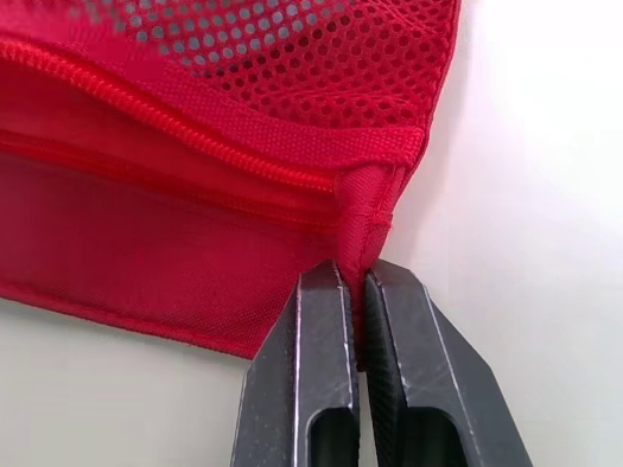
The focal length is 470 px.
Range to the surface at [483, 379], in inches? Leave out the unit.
2.4

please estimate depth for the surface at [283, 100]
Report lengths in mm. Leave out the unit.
107

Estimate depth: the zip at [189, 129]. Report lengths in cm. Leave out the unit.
10.0

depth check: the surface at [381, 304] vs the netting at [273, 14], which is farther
netting at [273, 14]

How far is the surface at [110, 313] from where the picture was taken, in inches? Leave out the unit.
3.8

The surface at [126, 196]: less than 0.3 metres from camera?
Yes

